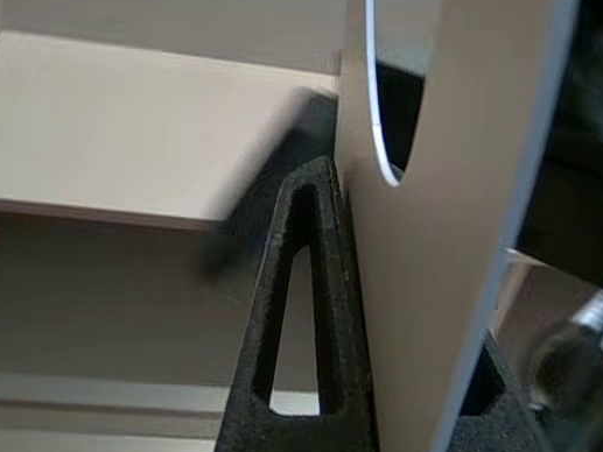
Check whether the distance from the camera to the surface at 138,357 exceeds 230 cm. True or false?
Answer:
false
Relative to the camera, is the surface at 300,20 nearer than the surface at 20,193? True or false?
Answer:
false
Out of the surface at 141,247 and the surface at 142,71, which one is the farther away?
Answer:
surface at 141,247
Camera distance of the surface at 183,132 (cm)?
Answer:
110
How much distance separates the camera from the surface at 191,115 (cm)?
Answer:
114
Taking depth into account, what's the distance between the surface at 142,71 and the surface at 191,115 (cm)?
Answer:
14
need distance the surface at 141,247 to the surface at 183,132
Answer in cm.
Answer:
39
